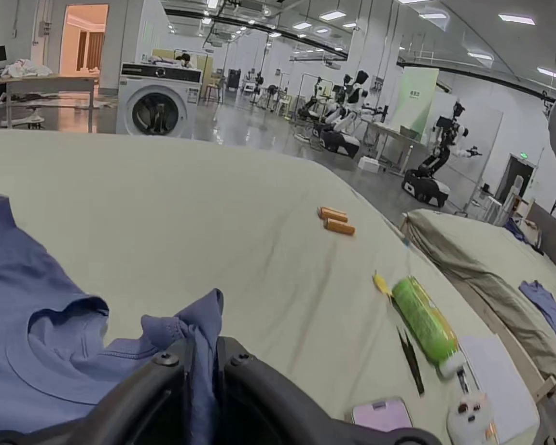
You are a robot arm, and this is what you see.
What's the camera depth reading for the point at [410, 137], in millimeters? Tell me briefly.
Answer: It's about 4515 mm away.
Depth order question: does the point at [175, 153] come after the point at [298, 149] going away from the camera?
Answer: no
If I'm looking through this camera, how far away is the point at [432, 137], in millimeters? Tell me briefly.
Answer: 3795 mm from the camera.
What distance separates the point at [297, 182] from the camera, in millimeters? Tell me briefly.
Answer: 852 mm.
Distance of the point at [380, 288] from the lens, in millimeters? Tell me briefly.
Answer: Depth: 461 mm.
